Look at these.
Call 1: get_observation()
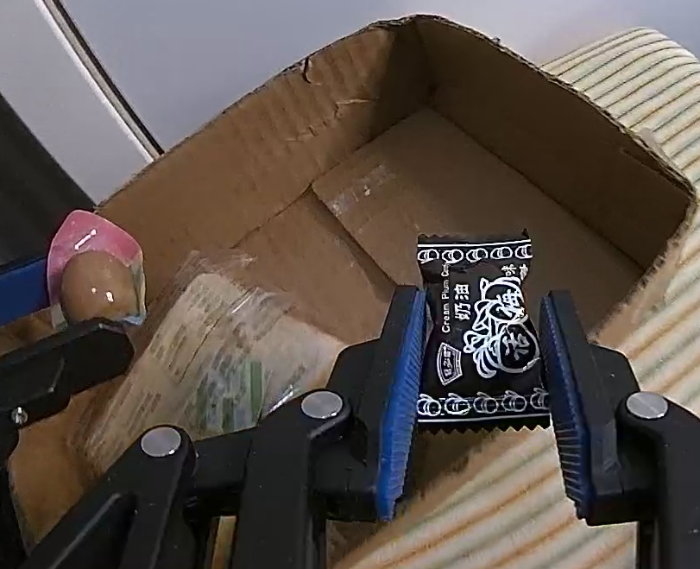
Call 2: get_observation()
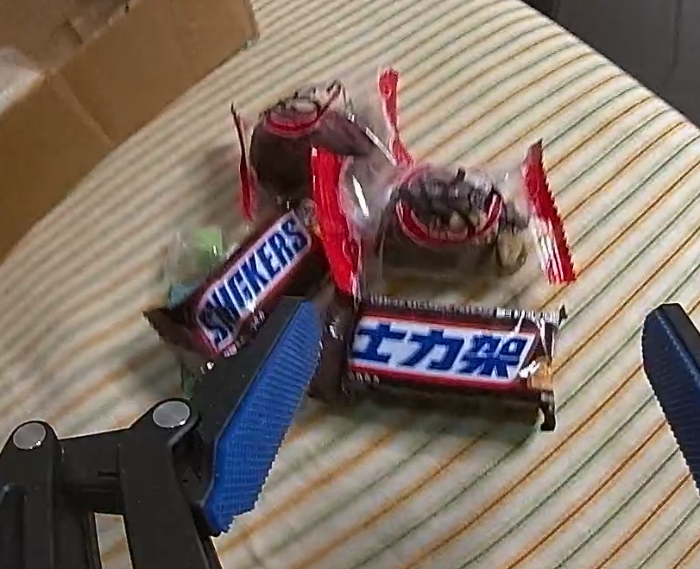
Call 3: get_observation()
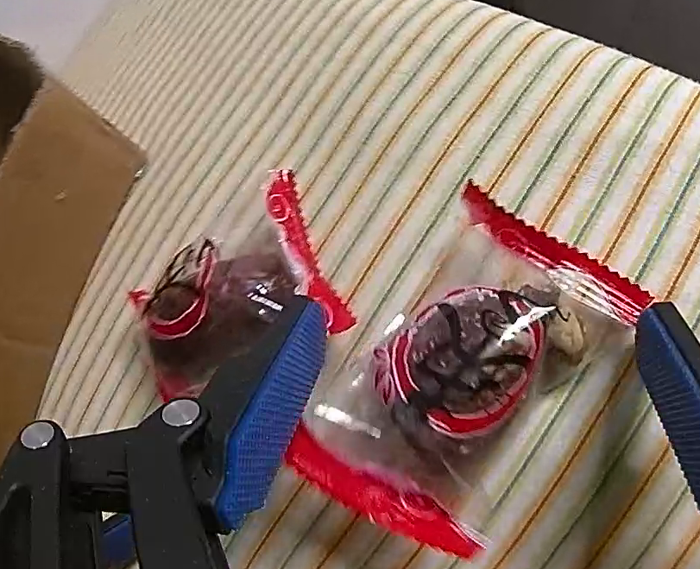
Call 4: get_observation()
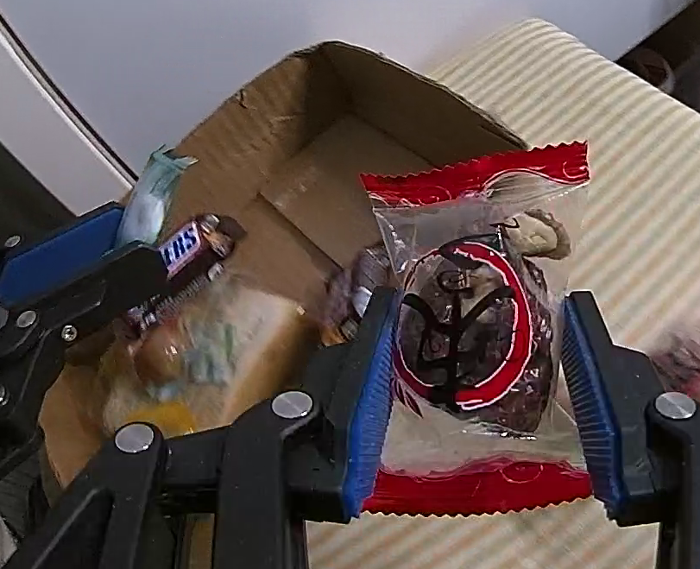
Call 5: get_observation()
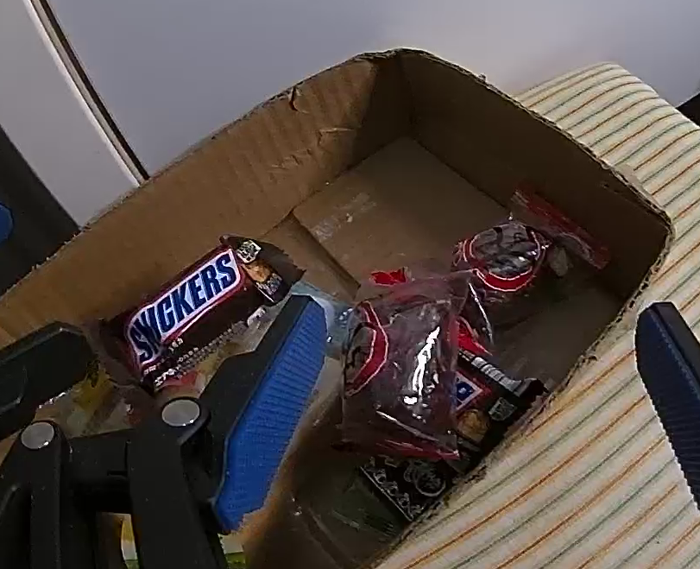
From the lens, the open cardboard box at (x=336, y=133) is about 25.9 centimeters away.
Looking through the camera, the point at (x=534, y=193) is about 22.1 centimeters away.
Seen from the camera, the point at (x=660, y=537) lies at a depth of 16.1 centimeters.
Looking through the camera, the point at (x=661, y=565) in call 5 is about 15.6 centimeters away.
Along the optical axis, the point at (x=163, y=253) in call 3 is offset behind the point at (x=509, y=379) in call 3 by 9.0 centimeters.
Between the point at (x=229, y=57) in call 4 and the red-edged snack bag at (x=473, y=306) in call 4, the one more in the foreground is the red-edged snack bag at (x=473, y=306) in call 4.
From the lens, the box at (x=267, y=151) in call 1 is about 24.2 centimeters away.
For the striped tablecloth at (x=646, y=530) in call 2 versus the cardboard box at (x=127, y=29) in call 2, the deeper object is the cardboard box.
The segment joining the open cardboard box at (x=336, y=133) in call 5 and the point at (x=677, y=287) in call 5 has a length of 18.0 centimeters.
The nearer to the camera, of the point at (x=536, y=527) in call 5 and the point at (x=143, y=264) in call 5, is the point at (x=536, y=527) in call 5.
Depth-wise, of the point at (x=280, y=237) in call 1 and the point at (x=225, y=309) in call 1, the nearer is the point at (x=225, y=309) in call 1.
